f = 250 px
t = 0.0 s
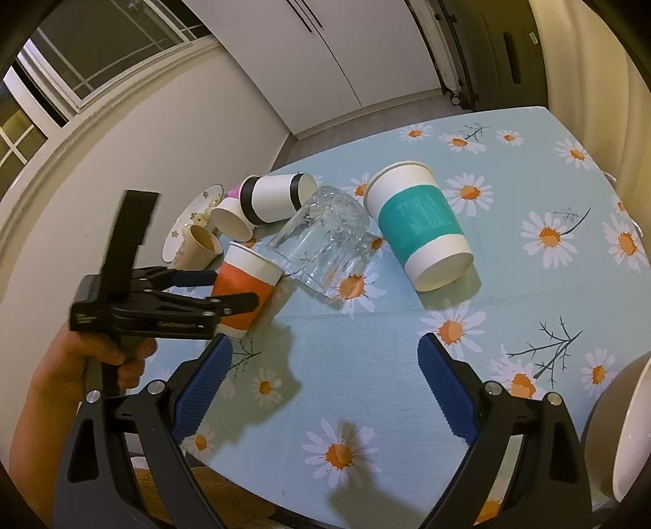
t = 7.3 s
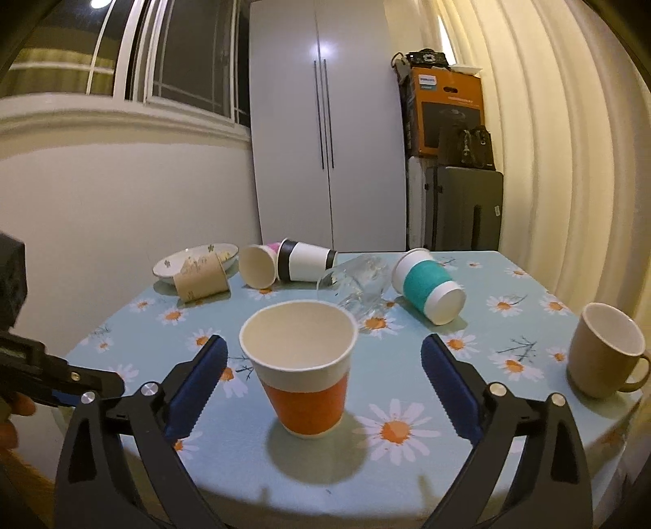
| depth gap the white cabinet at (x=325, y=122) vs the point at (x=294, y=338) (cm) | 124.1 |
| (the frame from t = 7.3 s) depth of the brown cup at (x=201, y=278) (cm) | 37.3 |
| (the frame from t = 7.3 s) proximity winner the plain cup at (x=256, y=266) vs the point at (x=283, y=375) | point at (x=283, y=375) |
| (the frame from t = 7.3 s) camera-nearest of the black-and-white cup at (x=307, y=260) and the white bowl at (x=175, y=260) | black-and-white cup |
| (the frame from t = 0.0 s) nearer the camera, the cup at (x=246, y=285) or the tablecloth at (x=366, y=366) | tablecloth |
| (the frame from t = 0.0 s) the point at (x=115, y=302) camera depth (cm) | 13.2 |
